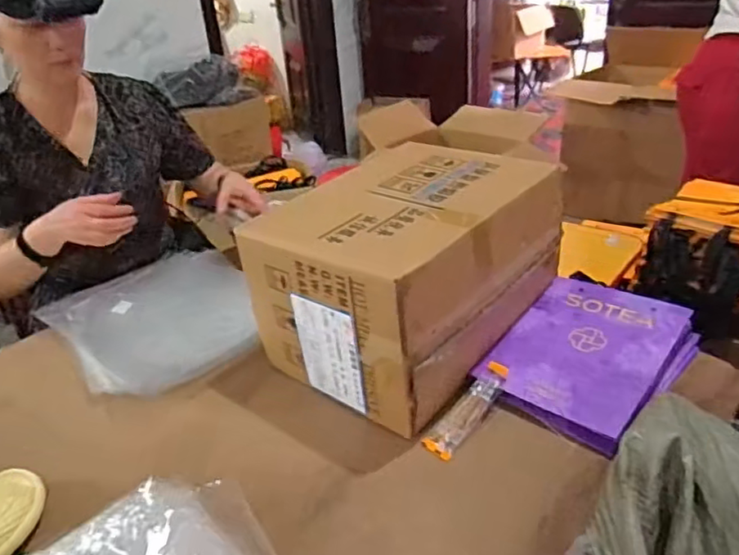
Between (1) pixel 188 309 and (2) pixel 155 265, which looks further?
(2) pixel 155 265

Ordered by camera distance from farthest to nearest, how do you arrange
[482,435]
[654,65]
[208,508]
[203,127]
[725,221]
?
[203,127] > [654,65] > [725,221] > [482,435] > [208,508]

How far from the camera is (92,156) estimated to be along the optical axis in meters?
1.132

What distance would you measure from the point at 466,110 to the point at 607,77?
657 millimetres

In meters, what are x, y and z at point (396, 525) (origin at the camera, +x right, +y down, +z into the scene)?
(0.029, 0.273, 0.653)

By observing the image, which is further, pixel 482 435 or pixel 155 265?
pixel 155 265

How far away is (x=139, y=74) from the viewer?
255.9cm

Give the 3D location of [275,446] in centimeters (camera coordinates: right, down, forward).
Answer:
(-12.3, 22.0, 77.3)

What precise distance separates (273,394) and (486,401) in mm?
301

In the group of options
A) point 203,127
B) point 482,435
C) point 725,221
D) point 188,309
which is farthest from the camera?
point 203,127

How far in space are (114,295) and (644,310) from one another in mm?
878

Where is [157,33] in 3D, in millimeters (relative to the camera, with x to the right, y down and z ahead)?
(-900, -1036, 2515)

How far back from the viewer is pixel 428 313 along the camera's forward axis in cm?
68.7

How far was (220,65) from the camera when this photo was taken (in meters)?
2.581

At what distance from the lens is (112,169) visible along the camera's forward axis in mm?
1132

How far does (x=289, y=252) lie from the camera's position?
736 mm

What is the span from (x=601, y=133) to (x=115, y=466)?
2036mm

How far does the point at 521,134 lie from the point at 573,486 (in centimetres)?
173.5

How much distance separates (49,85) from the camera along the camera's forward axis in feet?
3.396

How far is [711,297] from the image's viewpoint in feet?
3.757

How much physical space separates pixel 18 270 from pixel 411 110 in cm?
165.1

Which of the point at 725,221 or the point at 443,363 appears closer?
the point at 443,363

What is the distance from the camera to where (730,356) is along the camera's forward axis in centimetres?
116.1
